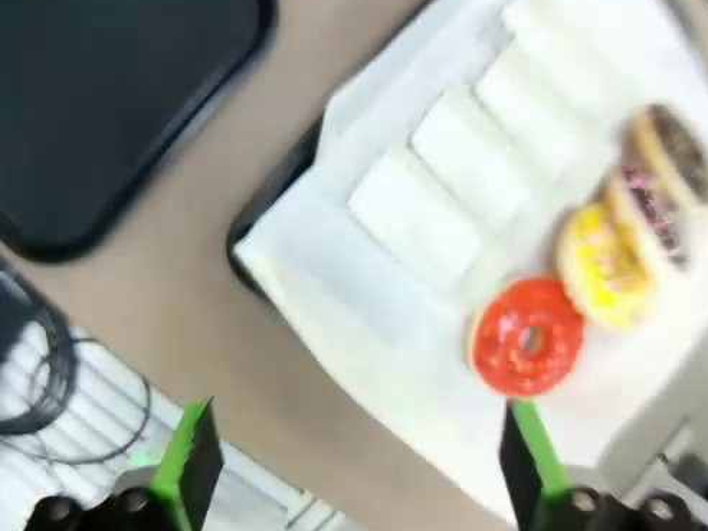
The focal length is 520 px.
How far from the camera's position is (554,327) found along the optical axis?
13.94 inches

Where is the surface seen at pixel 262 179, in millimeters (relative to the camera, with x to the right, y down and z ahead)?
(-61, -58, 343)

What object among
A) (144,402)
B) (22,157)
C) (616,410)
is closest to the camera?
(22,157)

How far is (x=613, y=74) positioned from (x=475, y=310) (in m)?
0.217

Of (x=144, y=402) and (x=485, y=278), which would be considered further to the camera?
(x=144, y=402)

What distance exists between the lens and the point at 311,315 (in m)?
0.334

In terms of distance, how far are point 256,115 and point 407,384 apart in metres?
0.216

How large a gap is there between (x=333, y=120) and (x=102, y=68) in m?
0.166

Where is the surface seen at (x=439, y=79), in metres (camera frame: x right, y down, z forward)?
(0.056, -0.122, 0.324)

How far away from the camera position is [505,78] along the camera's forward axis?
316 mm

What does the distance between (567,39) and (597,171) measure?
0.101 metres

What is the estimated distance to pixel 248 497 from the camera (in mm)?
524

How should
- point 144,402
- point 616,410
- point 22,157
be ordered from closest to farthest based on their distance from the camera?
point 22,157 < point 616,410 < point 144,402

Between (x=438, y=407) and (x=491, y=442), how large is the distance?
57mm

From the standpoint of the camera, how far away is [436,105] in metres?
0.307

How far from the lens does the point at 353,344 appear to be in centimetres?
35.1

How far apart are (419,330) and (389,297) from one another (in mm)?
34

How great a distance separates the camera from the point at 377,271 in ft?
1.170

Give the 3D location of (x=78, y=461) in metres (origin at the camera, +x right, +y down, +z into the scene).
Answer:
(-0.313, 0.223, 0.506)

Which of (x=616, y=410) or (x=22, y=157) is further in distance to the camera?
(x=616, y=410)

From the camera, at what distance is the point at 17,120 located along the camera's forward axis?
0.999 ft

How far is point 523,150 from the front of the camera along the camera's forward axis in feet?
1.069
